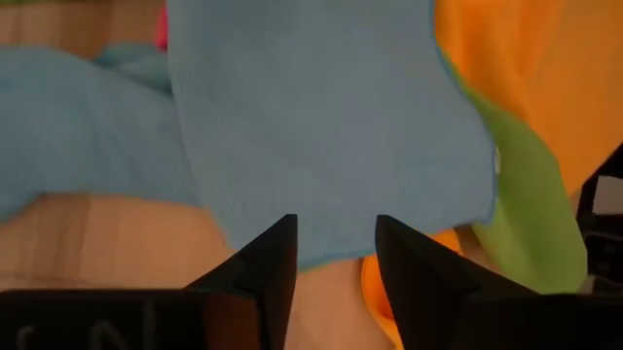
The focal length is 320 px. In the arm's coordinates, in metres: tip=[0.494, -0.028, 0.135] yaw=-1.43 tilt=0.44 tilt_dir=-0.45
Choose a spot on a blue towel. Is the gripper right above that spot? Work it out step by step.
Blue towel: pixel (316, 124)
Going straight down, the gripper lands at: (290, 208)
Error right in the picture: about 0.014 m
Error up in the picture: about 0.053 m
Picture right, in the arm's axes = (cos(yaw), sin(yaw)) = (cos(-1.43), sin(-1.43)) = (0.140, -0.990)
Picture up, in the arm's axes = (-sin(yaw), cos(yaw)) = (0.990, 0.140)
Move = error right * picture right + error up * picture up = 0.014 * (0.140, -0.990) + 0.053 * (0.990, 0.140) = (0.054, -0.006) m
Target = tip + move = (0.494, -0.028) + (0.054, -0.006) = (0.548, -0.034) m
Distance to move = sqrt(0.054^2 + (-0.006)^2) = 0.054 m
Lined up (within 0.02 m)? 0.054 >= 0.02, so no
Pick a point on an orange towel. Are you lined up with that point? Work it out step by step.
Orange towel: pixel (532, 50)
Going straight down, the gripper lands at: (290, 208)
Error right in the picture: about 0.227 m
Error up in the picture: about 0.138 m
Picture right, in the arm's axes = (cos(yaw), sin(yaw)) = (cos(-1.43), sin(-1.43)) = (0.140, -0.990)
Picture up, in the arm's axes = (-sin(yaw), cos(yaw)) = (0.990, 0.140)
Move = error right * picture right + error up * picture up = 0.227 * (0.140, -0.990) + 0.138 * (0.990, 0.140) = (0.168, -0.205) m
Target = tip + move = (0.494, -0.028) + (0.168, -0.205) = (0.662, -0.233) m
Distance to move = sqrt(0.168^2 + (-0.205)^2) = 0.265 m
Lined up (within 0.02 m)? 0.265 >= 0.02, so no
